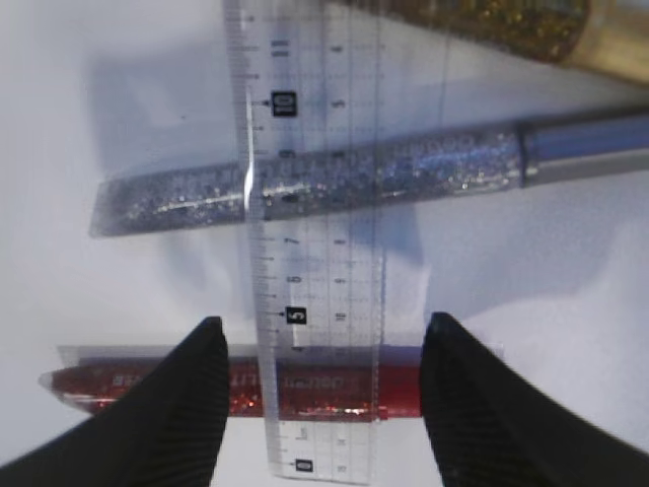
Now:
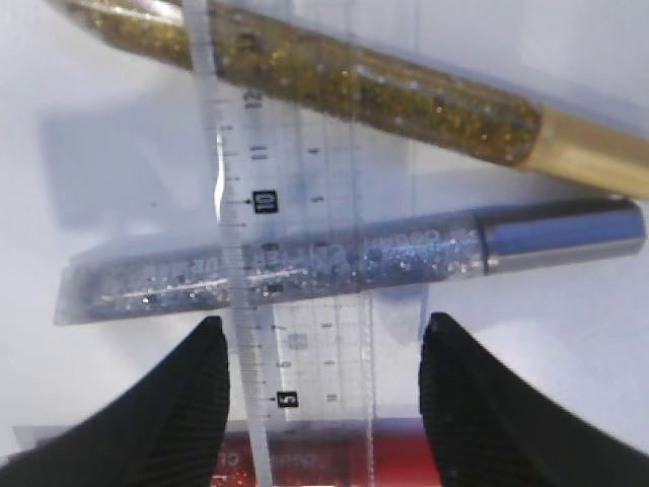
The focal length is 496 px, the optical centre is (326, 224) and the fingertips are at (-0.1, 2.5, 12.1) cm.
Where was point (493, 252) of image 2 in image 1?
[532, 159]
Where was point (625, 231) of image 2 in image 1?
out of view
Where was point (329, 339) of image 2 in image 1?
[342, 255]
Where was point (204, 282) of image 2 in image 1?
[231, 193]
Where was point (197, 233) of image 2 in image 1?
[224, 145]
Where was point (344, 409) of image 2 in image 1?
[352, 329]
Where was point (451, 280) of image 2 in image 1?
[482, 193]
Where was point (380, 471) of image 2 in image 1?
[384, 396]
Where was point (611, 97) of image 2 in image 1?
out of view
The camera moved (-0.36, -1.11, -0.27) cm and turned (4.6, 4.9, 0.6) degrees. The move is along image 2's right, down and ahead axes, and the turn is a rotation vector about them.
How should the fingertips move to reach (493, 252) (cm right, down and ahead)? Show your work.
In image 1: (532, 159)
Lens distortion: small
Corrected for the turn = (532, 159) rotated by (-4.6, -4.9, -0.6) degrees = (482, 199)
Disparity in y = 199 − 252 = -53 px
Pixels from centre = 199 − 224 = -25 px
Depth = (focal length × move down − pixels from centre × move ahead) / disparity = (496 × (-1.11) − (-25) × (-0.27)) / (-53) = (-550.56 − 6.75) / (-53) = -557.31 / (-53) = 10.5 cm
Right of the camera = (x − centre x) × depth / focal length = (493 − 326) × 10.5 / 496 = 3.5 cm
Down from the camera = (y − centre y) × depth / focal length = (252 − 224) × 10.5 / 496 = 0.6 cm
Offset = (right, down, depth) − fingertips = (3.5, 0.6, 10.5) − (-0.1, 2.5, 12.1) = (3.6, -1.9, -1.6) cm
Would closing now pinch that exact spot? no
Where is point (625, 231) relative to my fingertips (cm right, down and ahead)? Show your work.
In image 1: out of view, so can't triangulate
Estimated depth ≈ 10.5 cm
Right of the camera = (x − centre x) × depth / focal length = (625 − 326) × 10.5 / 496 = 6.3 cm
Down from the camera = (y − centre y) × depth / focal length = (231 − 224) × 10.5 / 496 = 0.1 cm
Offset = (right, down, depth) − fingertips = (6.3, 0.1, 10.5) − (-0.1, 2.5, 12.1) = (6.4, -2.4, -1.6) cm
Would closing now pinch that exact spot? no
